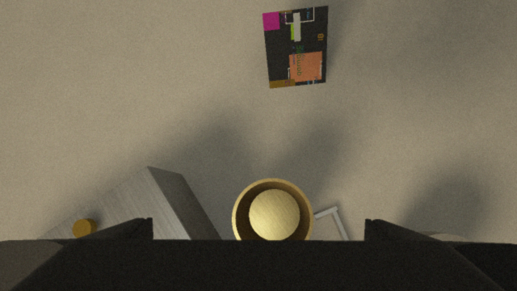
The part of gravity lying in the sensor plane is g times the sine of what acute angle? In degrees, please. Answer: 10°
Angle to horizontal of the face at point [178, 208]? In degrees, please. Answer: 90°
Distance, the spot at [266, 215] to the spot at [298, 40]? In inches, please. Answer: 5.1 in
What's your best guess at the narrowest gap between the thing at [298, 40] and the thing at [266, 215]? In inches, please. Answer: 3.1 in
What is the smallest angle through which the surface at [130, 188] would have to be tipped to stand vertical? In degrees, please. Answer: 90°
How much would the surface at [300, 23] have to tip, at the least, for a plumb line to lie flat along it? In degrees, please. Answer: 37°
